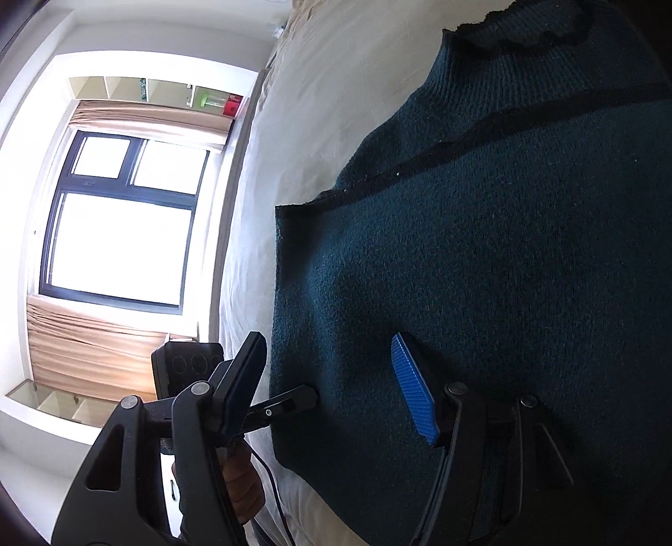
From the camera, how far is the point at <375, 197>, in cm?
14.8 cm, roughly.
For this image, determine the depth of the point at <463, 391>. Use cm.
Approximately 7.1 cm.
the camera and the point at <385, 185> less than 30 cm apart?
Yes.
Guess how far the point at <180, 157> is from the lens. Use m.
Roughly 1.979 m.
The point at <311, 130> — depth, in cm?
The point at <311, 130> sits about 26.8 cm away.
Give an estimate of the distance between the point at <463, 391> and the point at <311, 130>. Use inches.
~11.4 in
